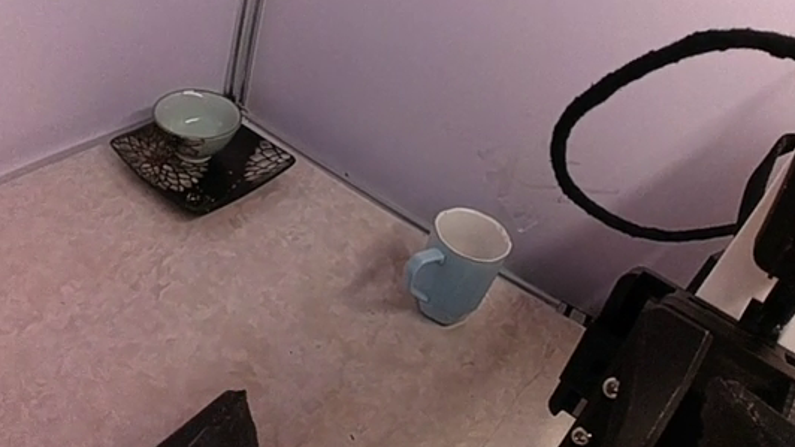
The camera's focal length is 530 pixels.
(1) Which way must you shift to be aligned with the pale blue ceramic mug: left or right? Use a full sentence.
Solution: With respect to the fingers, the pale blue ceramic mug is located on the left.
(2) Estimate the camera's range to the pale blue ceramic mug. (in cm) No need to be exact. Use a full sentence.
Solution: The camera sees the pale blue ceramic mug at a depth of 51 cm.
